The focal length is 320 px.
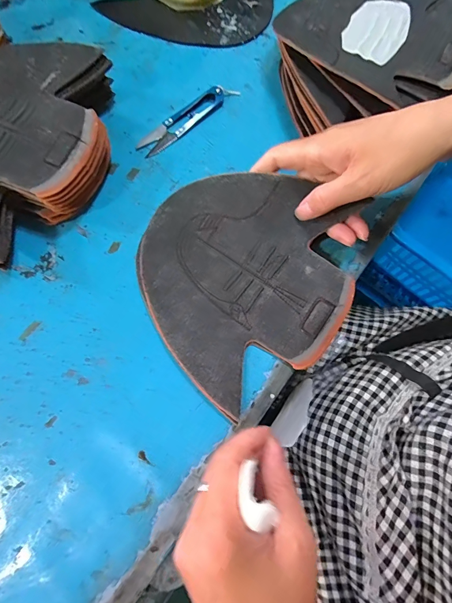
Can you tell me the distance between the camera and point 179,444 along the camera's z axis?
24.1 cm

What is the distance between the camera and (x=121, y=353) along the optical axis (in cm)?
26.0

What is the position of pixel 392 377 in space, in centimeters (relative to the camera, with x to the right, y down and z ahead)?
(15.2, 7.0, 29.6)

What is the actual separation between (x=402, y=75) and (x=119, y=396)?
1.202ft

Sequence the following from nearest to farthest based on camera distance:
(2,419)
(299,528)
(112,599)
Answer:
1. (299,528)
2. (112,599)
3. (2,419)

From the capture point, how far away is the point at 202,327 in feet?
0.855

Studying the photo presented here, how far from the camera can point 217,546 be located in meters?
0.160

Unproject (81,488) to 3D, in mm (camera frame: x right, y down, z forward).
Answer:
(-105, 135, 234)

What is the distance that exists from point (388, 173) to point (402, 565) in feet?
0.922

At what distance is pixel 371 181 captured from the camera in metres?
0.224

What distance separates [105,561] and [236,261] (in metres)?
0.237

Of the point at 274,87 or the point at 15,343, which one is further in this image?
the point at 274,87

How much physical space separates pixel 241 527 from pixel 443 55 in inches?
16.21

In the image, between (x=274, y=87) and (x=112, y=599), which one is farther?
(x=274, y=87)

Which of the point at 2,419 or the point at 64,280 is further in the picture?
the point at 64,280

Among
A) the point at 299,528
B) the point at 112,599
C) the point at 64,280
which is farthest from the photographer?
the point at 64,280

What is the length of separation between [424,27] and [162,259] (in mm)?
335

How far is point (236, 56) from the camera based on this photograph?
35.8 centimetres

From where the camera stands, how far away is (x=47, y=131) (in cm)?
26.7

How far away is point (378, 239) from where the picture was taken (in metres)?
0.295

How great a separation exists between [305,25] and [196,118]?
0.139 meters

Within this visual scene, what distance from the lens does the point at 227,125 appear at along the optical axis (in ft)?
1.086

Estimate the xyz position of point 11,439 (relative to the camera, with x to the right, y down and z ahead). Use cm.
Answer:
(-16.0, 10.3, 24.1)
